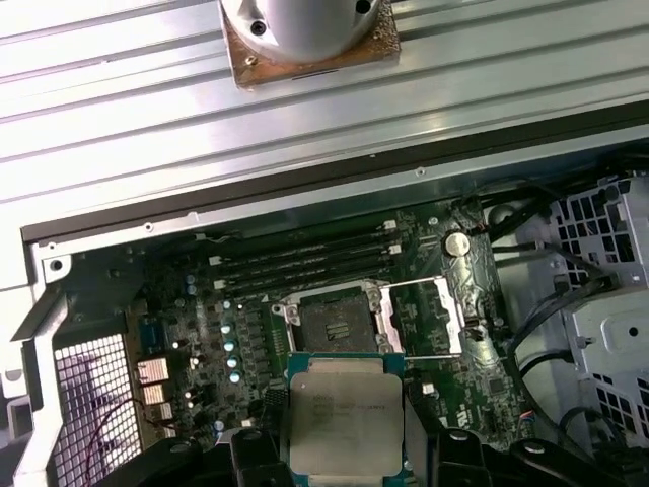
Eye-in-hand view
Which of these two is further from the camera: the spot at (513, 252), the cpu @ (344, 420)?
spot at (513, 252)
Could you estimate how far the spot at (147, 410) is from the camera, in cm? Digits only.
31.7
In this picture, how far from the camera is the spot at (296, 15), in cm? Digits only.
31.3
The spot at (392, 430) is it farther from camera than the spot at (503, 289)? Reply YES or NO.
NO.
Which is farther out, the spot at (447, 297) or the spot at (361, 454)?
spot at (447, 297)
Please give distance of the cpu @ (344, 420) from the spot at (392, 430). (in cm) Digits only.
1.9
